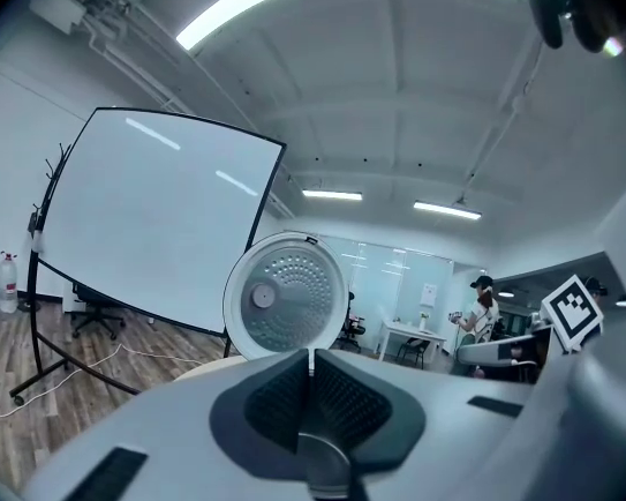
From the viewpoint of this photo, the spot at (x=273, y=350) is 1 ft away.
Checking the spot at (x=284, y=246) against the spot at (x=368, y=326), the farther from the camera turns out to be the spot at (x=368, y=326).
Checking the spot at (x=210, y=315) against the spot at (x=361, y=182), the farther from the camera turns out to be the spot at (x=361, y=182).
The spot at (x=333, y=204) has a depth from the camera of 15 ft.
